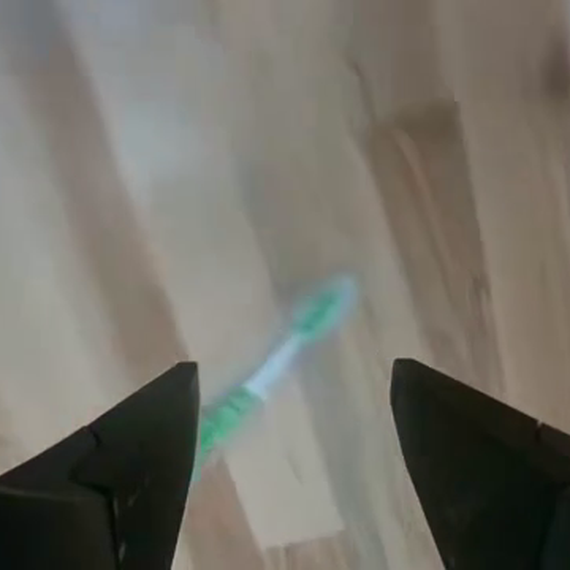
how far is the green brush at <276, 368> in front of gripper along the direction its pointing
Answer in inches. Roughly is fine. 4
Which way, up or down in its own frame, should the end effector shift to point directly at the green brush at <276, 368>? down
